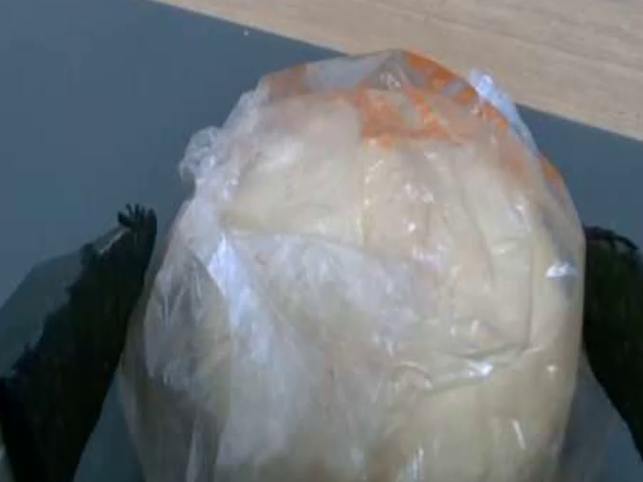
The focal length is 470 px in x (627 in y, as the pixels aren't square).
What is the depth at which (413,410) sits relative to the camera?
0.259 feet

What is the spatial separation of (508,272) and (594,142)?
9.4cm

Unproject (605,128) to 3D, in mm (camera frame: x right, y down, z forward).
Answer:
(97, -29, 161)

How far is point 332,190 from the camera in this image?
90 millimetres

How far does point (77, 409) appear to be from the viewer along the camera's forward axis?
8.6 centimetres

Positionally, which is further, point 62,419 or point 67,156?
point 67,156

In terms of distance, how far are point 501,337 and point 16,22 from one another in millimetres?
197

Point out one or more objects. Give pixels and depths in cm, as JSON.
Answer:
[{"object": "plastic-wrapped beige ball", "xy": [367, 303], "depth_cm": 8.3}]

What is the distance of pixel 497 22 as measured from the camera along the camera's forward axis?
7.48 inches

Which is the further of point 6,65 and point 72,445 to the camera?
point 6,65

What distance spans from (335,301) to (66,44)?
149mm

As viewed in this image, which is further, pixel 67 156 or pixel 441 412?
pixel 67 156

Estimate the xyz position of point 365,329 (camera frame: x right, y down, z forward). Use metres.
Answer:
(0.008, 0.012, 0.082)

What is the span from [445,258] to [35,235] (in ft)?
0.372

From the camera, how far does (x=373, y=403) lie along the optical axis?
79 mm

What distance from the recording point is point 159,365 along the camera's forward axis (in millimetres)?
92

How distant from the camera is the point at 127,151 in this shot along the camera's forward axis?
14.8 cm

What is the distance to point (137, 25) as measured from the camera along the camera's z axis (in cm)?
18.0
